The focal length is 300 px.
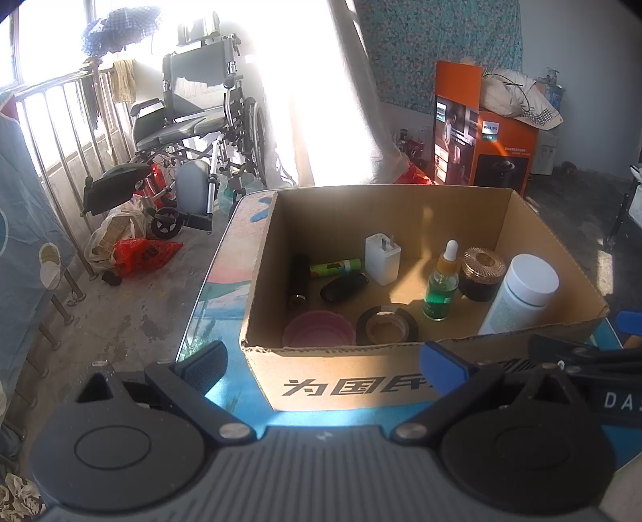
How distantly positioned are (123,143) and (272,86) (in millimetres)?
1121

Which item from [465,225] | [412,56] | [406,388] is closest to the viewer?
[406,388]

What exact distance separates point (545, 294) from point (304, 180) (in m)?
1.227

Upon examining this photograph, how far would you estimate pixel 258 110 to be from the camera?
1348mm

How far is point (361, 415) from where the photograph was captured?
249mm

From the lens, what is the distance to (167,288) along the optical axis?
1108 millimetres

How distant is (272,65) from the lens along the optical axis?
100.9 cm

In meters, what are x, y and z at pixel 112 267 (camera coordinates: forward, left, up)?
(1.189, 1.023, 0.032)

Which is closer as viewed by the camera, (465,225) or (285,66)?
(465,225)

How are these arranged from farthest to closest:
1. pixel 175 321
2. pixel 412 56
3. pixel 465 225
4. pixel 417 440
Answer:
1. pixel 412 56
2. pixel 175 321
3. pixel 465 225
4. pixel 417 440

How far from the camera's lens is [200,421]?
0.205 feet

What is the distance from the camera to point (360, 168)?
122.6cm

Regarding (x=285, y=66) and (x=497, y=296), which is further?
(x=285, y=66)

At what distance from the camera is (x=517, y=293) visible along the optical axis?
0.725ft

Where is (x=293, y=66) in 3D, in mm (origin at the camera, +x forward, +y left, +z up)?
(961, 119, 813)

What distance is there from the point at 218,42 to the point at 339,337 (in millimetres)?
1732

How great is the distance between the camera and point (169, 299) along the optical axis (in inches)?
41.85

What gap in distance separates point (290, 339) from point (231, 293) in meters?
0.128

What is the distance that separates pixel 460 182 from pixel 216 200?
1.309 meters

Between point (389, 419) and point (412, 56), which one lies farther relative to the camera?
point (412, 56)

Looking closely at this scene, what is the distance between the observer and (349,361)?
0.189m

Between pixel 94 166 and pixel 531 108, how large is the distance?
231.6 centimetres

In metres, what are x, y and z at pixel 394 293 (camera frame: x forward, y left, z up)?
(0.363, -0.087, -0.024)
